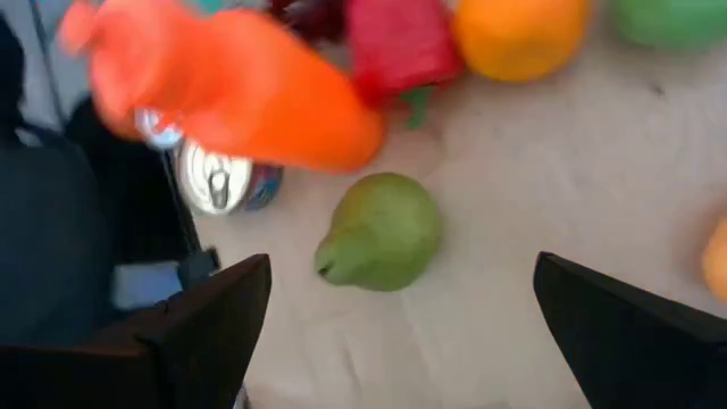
- What gripper opening do I need for the green pear (metres)? Number only.
= 0.067
- Compare the depth of the can and the red pepper. Which is farther?
= can
- Do you think the orange carrot or the green pear is closer to the camera?
= orange carrot
